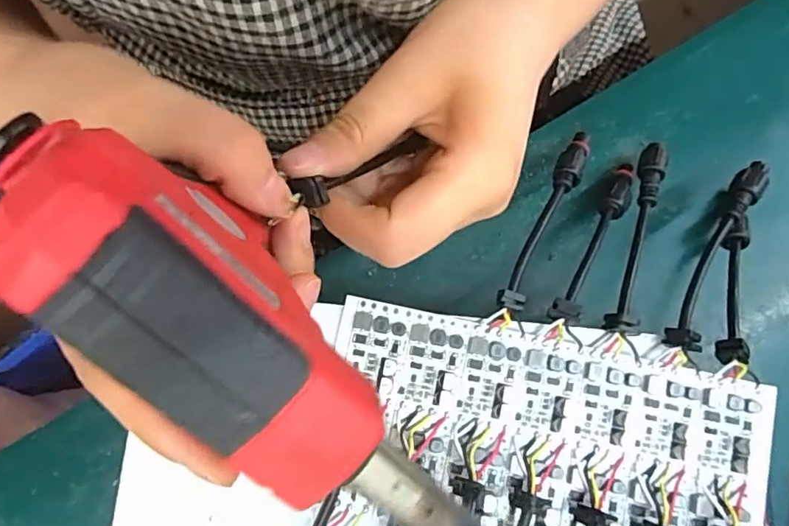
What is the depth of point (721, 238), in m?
0.226
